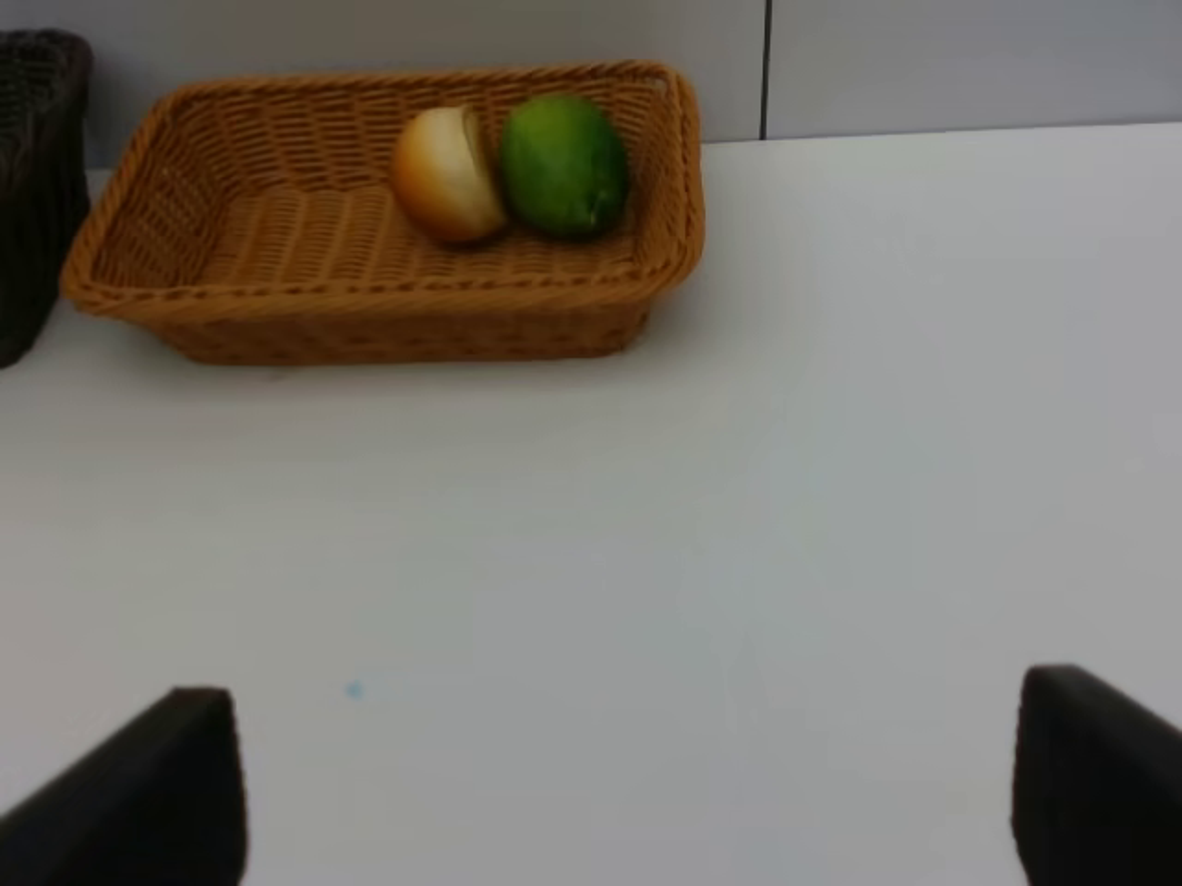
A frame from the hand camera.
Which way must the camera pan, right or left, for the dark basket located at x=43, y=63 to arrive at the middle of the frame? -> Left.
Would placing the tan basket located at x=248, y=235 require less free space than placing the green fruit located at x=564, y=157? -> No.
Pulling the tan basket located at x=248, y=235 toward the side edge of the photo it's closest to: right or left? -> Left.
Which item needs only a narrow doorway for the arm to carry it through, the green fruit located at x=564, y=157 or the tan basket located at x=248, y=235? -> The green fruit.
